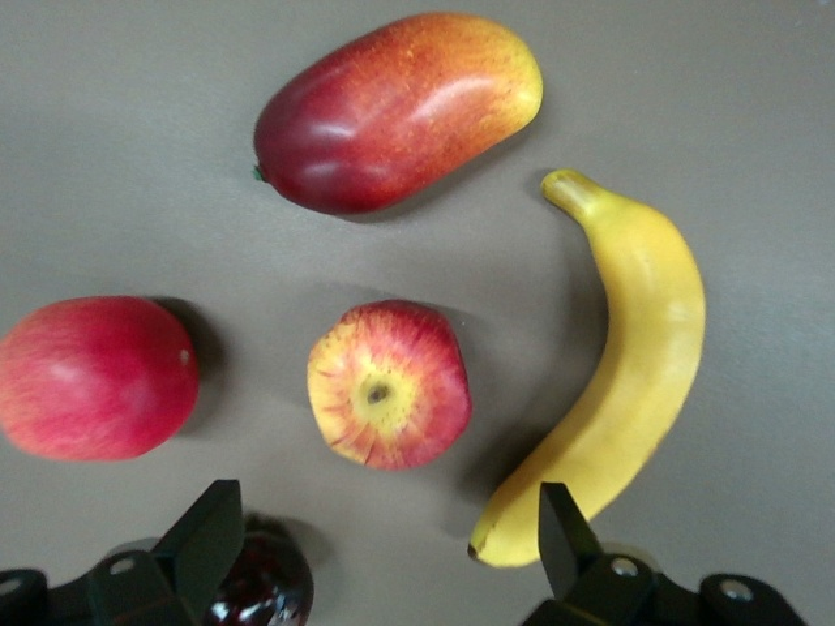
Counting the banana and the plain pinkish-red fruit at (95, 376), how many lie further left in the image than the plain pinkish-red fruit at (95, 376): one or none? none
With columns numbered from the right edge, is the column shift that would bring the banana to the centre negative or positive? positive
Printing this photo line by line beginning at the top, would the apple start printing later than the mango? yes
Is the plain pinkish-red fruit at (95, 376)'s center x pixel coordinate greater than the mango's? no
